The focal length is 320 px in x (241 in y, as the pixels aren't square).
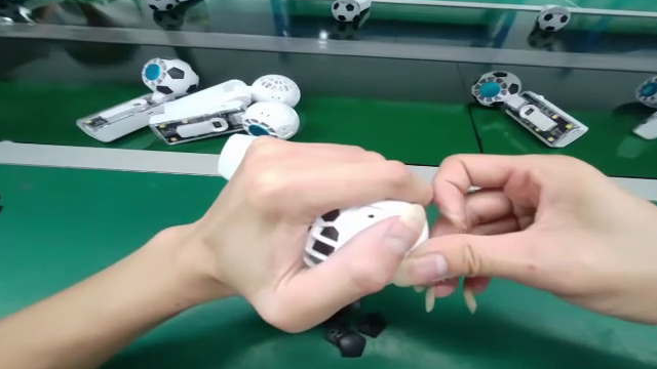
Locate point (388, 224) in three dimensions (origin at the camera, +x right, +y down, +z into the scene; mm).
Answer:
(20, 17, 106)

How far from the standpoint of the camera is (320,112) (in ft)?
1.623

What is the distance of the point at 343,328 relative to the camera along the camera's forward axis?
238mm

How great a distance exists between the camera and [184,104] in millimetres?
397

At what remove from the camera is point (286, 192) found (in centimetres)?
10.5

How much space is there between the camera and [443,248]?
0.400 ft

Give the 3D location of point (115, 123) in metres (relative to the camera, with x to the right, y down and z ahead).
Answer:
(-0.250, -0.097, 0.394)

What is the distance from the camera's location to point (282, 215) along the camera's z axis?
108 millimetres

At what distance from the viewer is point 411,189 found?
4.80 inches

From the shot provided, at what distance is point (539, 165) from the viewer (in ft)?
0.408

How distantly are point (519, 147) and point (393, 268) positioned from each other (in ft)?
1.434

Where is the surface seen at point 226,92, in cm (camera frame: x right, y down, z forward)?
(-12.4, -15.2, 39.8)

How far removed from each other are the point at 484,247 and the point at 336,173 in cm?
6.9

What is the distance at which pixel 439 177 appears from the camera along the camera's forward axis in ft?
0.471
